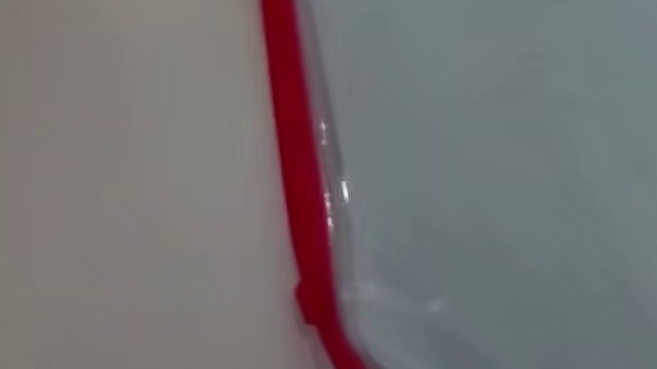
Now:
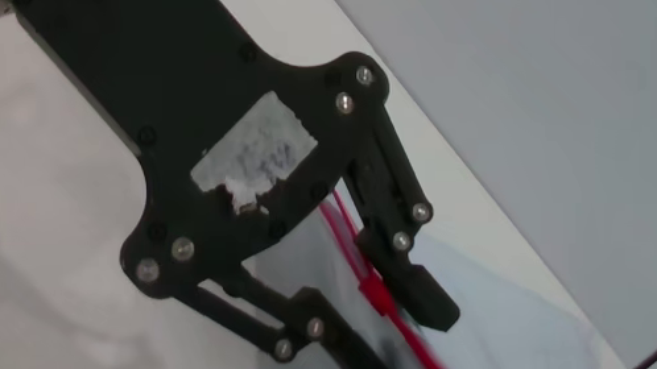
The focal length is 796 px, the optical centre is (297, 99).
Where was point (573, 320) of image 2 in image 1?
out of view
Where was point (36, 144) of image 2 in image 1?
out of view
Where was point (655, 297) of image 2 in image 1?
out of view
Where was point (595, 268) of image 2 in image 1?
out of view
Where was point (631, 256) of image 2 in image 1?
out of view
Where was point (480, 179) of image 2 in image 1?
out of view
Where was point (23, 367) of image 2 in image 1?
out of view
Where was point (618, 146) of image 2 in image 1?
out of view
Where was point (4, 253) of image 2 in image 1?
out of view
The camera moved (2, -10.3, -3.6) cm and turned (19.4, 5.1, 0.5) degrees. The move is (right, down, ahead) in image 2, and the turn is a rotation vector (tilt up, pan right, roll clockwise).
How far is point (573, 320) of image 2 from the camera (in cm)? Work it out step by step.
In image 1: out of view, so can't triangulate
Estimated depth ≈ 45.4 cm
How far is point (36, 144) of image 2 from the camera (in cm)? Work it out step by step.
In image 1: out of view, so can't triangulate
Estimated depth ≈ 39.5 cm
